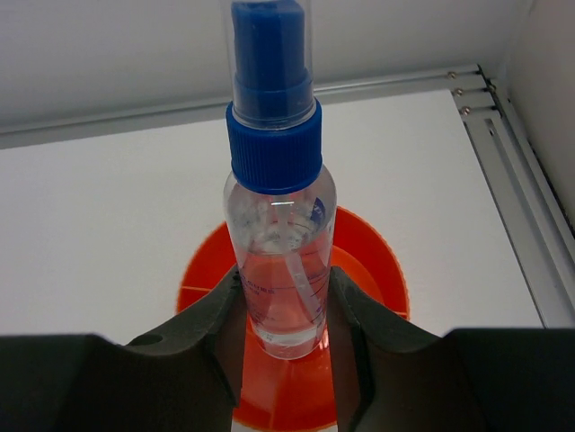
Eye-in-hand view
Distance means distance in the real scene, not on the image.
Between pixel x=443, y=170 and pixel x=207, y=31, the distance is 30 cm.
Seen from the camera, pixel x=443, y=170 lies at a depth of 36 cm.
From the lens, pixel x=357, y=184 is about 37 cm away.
